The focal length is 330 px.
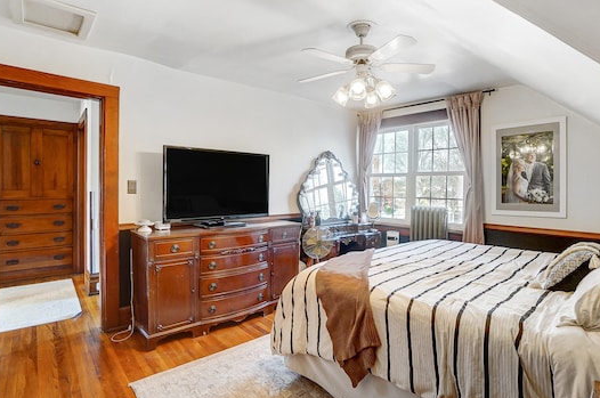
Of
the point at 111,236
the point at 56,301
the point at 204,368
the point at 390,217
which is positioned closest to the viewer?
the point at 204,368

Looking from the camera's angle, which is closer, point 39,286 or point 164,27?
point 164,27

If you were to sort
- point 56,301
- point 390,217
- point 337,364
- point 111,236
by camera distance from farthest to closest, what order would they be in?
point 390,217, point 56,301, point 111,236, point 337,364

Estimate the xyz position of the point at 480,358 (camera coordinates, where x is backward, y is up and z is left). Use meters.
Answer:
(-1.29, -0.65, -0.74)

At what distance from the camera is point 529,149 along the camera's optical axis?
3.31 m

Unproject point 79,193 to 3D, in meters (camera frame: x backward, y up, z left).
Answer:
(-4.75, 0.08, 3.07)

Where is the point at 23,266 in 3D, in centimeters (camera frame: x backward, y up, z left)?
(-448, -88, 360)

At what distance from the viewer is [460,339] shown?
1349mm

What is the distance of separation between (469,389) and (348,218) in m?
3.41

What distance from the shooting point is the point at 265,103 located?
13.0 ft

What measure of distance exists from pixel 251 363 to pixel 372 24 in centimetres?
257

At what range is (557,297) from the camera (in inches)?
61.7

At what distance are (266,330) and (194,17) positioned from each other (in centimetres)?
260

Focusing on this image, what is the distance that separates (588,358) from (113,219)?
10.7 ft

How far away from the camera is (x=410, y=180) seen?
4443mm

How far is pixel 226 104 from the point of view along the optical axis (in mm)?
3660

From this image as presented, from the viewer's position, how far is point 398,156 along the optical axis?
4.58m

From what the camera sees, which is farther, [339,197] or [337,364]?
[339,197]

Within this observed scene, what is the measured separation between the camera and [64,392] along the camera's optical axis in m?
2.13

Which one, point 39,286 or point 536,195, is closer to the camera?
point 536,195

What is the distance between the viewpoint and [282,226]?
3429mm

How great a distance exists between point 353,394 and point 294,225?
6.37 ft

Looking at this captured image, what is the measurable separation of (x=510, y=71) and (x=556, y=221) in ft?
5.48
